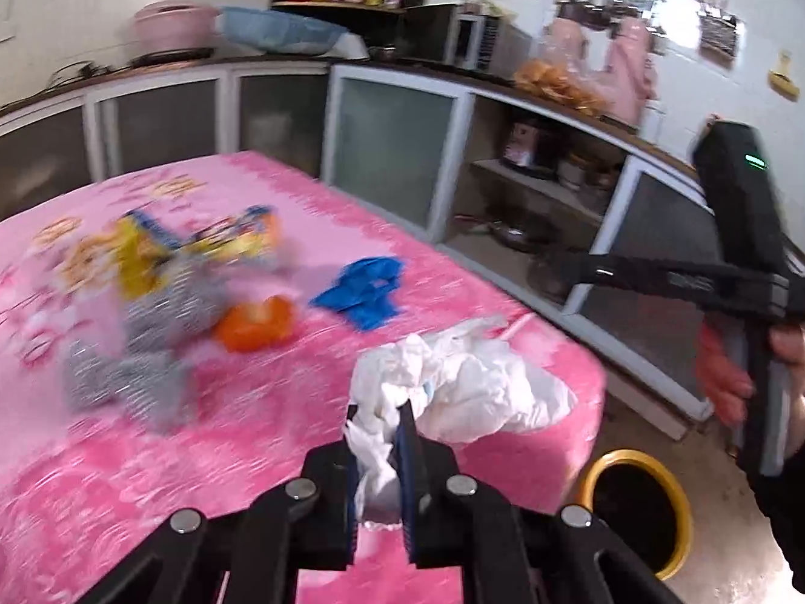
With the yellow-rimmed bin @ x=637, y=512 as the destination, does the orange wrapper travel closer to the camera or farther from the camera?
Farther

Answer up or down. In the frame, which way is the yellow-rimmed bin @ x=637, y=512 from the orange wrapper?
Down

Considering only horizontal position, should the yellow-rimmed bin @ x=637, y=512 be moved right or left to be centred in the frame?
Left

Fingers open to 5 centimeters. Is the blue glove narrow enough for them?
No

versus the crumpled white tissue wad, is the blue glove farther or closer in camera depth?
Farther

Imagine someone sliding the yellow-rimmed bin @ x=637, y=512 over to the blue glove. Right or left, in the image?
Left

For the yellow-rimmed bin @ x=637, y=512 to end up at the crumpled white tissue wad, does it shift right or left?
Left

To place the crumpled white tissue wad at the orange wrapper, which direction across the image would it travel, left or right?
Left

